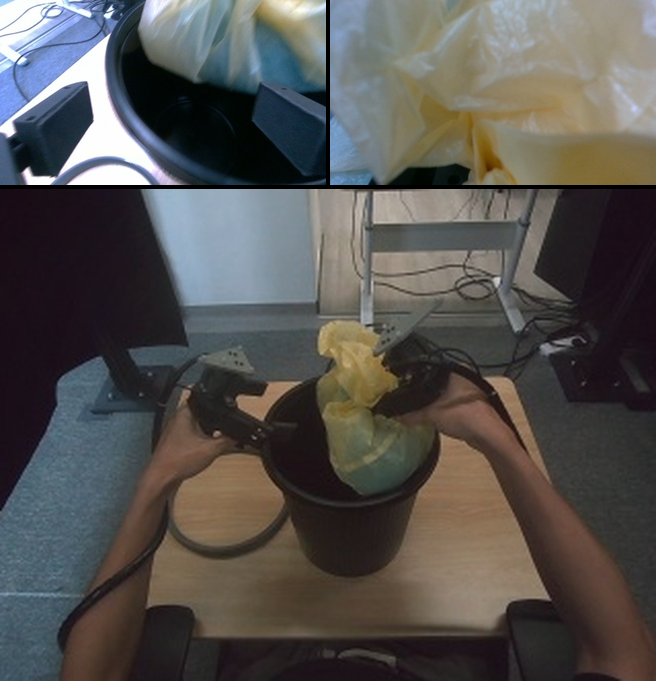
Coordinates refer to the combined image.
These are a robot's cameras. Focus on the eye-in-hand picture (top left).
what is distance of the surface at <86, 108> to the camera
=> Roughly 8.6 cm
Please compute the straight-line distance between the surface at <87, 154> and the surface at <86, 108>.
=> Roughly 32.2 cm
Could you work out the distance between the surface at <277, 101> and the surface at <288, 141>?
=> Roughly 1.8 cm
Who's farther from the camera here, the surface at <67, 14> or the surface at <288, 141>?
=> The surface at <67, 14>
